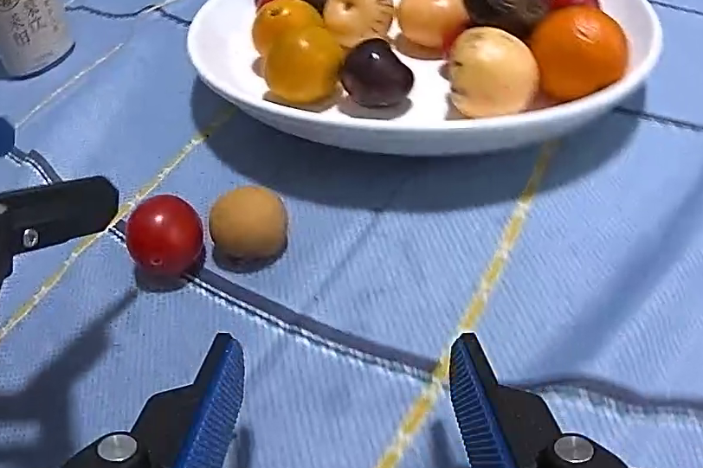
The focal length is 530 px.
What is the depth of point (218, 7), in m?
0.298
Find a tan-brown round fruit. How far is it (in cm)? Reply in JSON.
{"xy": [492, 69], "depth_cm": 20.3}
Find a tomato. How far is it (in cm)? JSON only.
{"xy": [164, 241], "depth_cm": 18.4}
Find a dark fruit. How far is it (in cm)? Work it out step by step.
Location: (377, 77)
Endpoints: (351, 49), (398, 103)
Size in pixels = √((398 − 351)² + (103 − 49)²) = 72 px
Actual size ≈ 3.2 cm
Distance = focal length × actual size ÷ size in pixels = 530 × 3.2 ÷ 72 = 23.6 cm
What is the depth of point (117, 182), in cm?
24.3
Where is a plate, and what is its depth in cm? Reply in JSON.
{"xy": [338, 120], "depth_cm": 18.9}
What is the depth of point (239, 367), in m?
0.119
